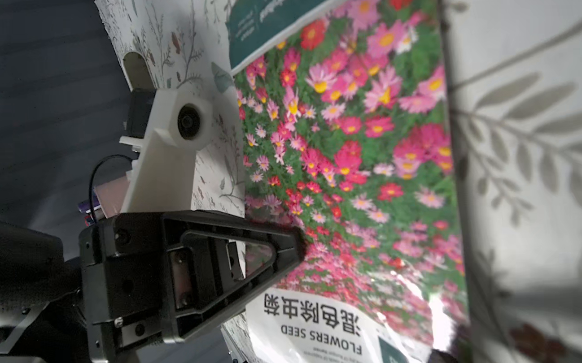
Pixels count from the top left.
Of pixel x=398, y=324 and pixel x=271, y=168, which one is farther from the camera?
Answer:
Pixel x=271, y=168
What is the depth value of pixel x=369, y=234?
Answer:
Roughly 11.5 cm
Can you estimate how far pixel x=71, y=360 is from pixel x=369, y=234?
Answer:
Roughly 21.0 cm
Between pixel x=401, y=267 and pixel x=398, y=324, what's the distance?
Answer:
Roughly 2.9 cm
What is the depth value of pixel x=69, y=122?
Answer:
Roughly 57.0 cm
